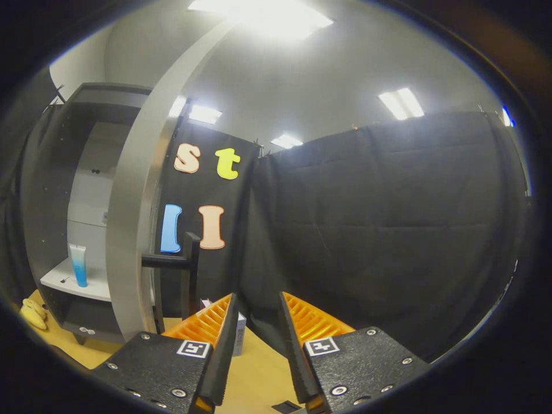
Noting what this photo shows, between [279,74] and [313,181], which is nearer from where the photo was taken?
[313,181]

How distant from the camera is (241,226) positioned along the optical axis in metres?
1.21

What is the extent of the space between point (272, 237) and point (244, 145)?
0.78 m

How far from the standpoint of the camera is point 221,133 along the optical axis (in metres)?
1.19

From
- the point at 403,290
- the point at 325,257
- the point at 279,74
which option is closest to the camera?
the point at 403,290

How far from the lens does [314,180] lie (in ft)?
3.15

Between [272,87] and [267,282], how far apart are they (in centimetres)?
217.9

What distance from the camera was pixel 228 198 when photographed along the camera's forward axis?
1.19 metres

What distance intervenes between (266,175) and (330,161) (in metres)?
0.46

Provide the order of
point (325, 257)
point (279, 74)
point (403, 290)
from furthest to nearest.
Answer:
point (279, 74)
point (325, 257)
point (403, 290)

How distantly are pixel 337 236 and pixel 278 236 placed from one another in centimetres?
36.5

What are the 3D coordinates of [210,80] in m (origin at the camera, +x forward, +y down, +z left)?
(1.592, -1.691, 0.700)

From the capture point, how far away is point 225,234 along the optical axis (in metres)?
1.14

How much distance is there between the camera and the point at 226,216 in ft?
3.81

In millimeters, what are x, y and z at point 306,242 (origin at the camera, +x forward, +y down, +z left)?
(919, 201, -153)

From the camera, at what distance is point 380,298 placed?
0.60 meters

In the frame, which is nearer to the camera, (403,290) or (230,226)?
(403,290)

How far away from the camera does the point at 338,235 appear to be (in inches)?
31.86

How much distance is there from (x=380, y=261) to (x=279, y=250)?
0.55m

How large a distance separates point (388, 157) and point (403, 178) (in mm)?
130

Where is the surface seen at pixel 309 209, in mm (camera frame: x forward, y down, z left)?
(951, 14, -169)

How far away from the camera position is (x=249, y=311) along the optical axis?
1027mm

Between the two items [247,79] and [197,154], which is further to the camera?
[247,79]
